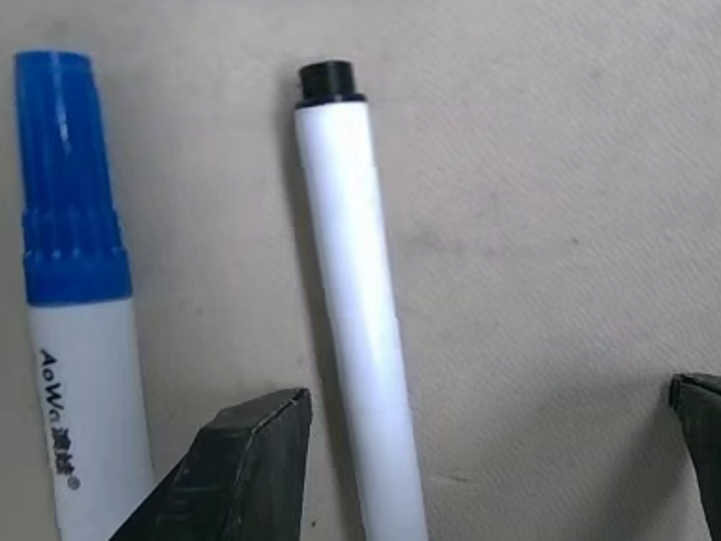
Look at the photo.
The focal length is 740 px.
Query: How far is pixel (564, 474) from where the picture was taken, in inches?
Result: The depth is 4.1 inches.
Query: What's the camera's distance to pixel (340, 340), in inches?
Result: 3.8 inches, roughly.
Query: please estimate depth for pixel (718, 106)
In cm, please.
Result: I'd estimate 9.6 centimetres.
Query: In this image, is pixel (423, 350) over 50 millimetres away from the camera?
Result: yes
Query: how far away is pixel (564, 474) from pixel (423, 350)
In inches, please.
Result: Around 1.1 inches, point to point.
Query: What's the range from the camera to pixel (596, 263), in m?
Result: Approximately 0.100 metres.
